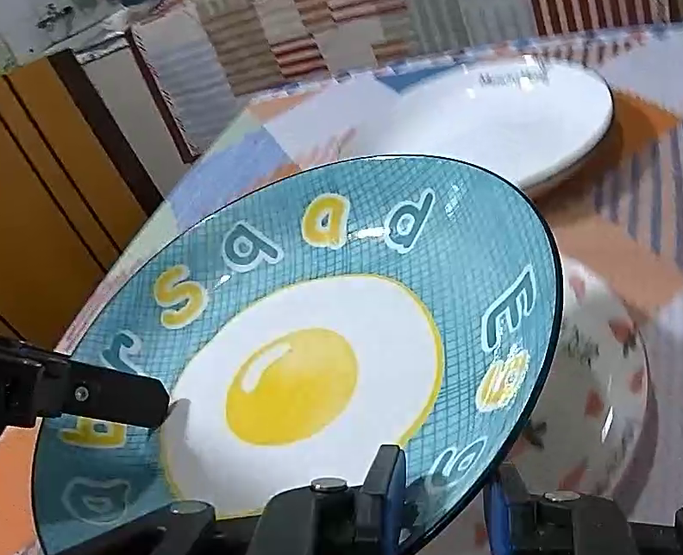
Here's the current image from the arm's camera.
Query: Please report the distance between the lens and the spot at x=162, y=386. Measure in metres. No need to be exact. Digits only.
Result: 0.22
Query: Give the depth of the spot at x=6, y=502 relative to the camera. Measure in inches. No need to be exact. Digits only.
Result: 15
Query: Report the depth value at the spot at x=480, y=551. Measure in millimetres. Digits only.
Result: 229
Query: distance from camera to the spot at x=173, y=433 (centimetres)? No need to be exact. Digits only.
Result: 22
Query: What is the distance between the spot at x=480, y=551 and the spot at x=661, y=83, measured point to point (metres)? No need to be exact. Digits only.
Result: 0.40
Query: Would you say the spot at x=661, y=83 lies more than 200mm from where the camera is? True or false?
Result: True.
